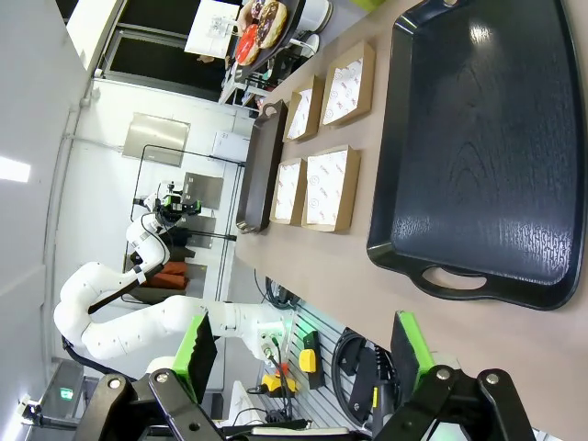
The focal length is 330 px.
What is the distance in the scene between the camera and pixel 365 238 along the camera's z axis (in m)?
0.50

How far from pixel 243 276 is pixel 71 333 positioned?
10.483 feet

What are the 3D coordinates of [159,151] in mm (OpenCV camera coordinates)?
(-1643, -932, 3744)

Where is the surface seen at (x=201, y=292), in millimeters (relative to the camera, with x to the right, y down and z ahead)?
(-1221, 846, 4197)

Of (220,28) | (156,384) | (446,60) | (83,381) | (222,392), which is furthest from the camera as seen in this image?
(222,392)

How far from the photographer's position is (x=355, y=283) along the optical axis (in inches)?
19.96

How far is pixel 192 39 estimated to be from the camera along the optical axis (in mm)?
2568

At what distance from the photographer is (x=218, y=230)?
164.83 inches

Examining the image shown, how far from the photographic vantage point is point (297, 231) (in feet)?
2.40

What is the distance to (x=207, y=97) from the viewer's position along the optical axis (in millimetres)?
3958

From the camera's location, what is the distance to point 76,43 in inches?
110.44

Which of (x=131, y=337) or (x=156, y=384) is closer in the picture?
(x=156, y=384)

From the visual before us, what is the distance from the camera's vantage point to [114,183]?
11.648 feet

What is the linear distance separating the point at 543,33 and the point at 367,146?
0.33m

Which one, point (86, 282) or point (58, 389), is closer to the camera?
point (86, 282)

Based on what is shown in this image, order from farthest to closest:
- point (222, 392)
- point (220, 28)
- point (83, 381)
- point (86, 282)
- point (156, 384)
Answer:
1. point (222, 392)
2. point (83, 381)
3. point (220, 28)
4. point (86, 282)
5. point (156, 384)

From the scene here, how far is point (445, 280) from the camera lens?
0.34m

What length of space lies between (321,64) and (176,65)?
12.376 feet

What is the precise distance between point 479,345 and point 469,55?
0.34 m

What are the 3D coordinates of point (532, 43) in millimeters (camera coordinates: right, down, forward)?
(251, -195, 248)

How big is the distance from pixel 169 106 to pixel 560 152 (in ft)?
13.72

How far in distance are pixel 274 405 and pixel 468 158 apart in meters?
0.96

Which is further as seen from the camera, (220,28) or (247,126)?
(247,126)
